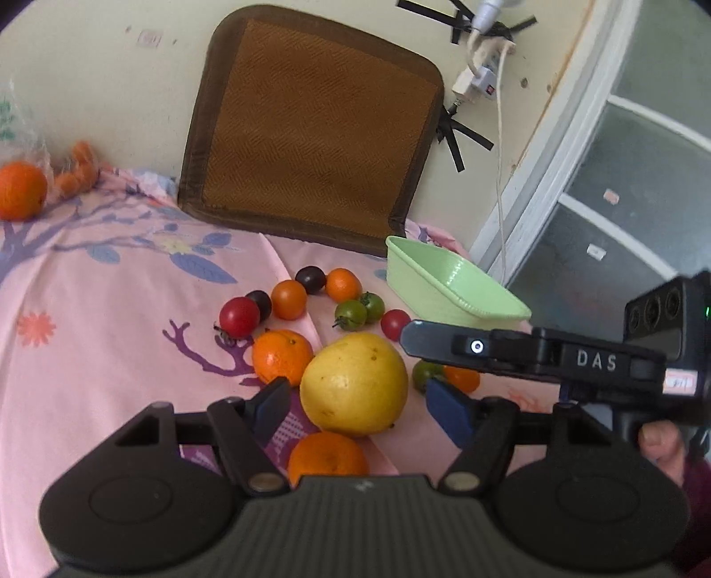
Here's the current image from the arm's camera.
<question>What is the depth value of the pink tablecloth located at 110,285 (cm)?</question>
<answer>I'd estimate 19.9 centimetres.</answer>
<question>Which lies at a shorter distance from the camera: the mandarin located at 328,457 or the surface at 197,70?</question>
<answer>The mandarin located at 328,457 is nearer.</answer>
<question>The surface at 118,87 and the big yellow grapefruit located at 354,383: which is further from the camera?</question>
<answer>That's the surface at 118,87.</answer>
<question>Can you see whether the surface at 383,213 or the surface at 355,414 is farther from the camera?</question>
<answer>The surface at 383,213.</answer>
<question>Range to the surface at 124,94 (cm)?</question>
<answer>28.8 centimetres or so.</answer>
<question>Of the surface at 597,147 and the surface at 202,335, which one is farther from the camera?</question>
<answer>The surface at 597,147.</answer>
